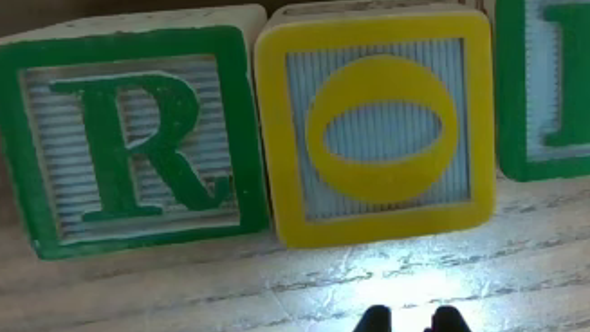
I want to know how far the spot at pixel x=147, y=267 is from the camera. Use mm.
Around 116mm

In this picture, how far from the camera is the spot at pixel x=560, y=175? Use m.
Around 0.075m

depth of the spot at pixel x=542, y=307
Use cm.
Around 11.7cm

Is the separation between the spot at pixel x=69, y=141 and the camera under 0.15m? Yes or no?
Yes

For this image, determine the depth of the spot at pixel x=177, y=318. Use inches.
Around 4.7in

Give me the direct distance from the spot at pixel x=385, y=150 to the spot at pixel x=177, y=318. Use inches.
Around 2.5in

